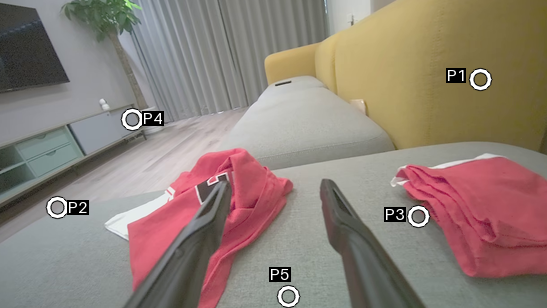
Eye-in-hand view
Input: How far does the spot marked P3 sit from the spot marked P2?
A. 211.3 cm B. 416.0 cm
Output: A
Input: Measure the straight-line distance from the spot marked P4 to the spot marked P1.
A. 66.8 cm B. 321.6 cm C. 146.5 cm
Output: B
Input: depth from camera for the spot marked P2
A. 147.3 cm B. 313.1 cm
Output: A
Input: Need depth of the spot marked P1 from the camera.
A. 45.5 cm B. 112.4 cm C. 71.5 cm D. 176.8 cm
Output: A
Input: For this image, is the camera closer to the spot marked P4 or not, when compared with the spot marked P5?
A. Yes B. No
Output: B
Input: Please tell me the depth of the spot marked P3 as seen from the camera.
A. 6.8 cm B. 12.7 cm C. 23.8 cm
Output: C
